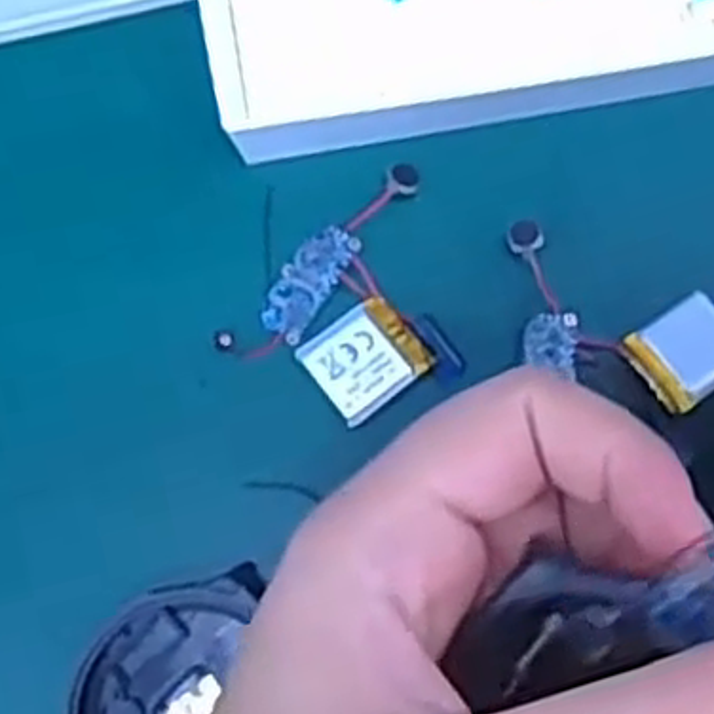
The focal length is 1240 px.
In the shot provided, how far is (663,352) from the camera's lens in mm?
273

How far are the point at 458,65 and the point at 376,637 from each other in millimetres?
155

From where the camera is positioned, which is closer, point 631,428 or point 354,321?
point 631,428

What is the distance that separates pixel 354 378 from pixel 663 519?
103 millimetres

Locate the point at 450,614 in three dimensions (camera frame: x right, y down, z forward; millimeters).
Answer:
(15, 40, 200)

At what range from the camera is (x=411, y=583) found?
7.63 inches

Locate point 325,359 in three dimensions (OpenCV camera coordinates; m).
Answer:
(-0.007, 0.000, 0.282)

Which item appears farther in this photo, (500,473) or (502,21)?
(502,21)

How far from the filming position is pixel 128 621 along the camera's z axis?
27.9 cm

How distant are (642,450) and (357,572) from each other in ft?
0.157

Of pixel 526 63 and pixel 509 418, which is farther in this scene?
pixel 526 63

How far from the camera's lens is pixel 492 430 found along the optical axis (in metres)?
0.201

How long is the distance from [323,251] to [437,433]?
9.8 cm

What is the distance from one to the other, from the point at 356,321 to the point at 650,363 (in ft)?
0.219

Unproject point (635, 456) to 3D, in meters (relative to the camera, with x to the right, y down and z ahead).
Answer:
(0.044, 0.016, 0.195)

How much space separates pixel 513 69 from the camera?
0.957 ft

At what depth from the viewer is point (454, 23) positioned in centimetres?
29.5

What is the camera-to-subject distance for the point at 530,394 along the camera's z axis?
0.662ft

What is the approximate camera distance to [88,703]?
274 mm

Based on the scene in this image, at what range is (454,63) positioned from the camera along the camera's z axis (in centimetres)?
29.3
